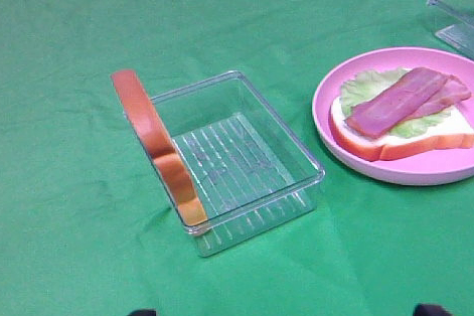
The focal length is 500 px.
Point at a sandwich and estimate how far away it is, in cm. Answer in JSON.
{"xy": [398, 113], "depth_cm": 50.0}
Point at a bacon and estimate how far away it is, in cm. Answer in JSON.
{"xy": [372, 117], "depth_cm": 50.1}
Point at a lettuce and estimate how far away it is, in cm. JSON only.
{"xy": [368, 83], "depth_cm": 55.4}
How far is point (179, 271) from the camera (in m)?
0.434
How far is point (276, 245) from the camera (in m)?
0.447
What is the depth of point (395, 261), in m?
0.429
